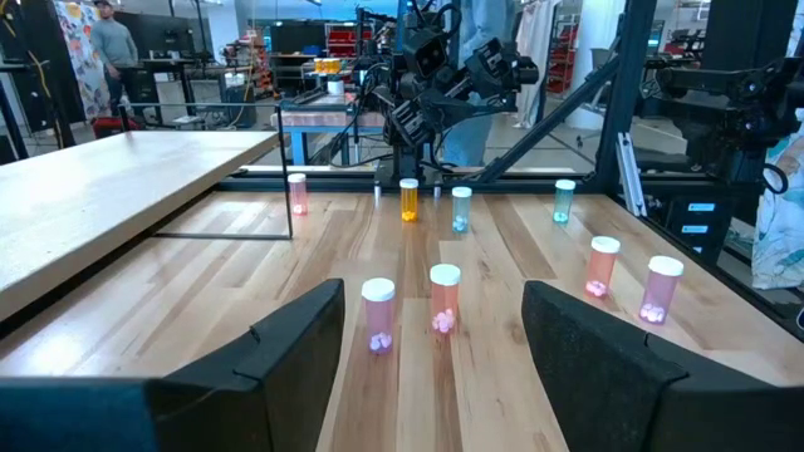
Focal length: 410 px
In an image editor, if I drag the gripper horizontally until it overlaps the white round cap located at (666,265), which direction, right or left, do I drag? Right.
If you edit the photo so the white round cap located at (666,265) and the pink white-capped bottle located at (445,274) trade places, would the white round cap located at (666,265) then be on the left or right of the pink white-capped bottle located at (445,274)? Left.
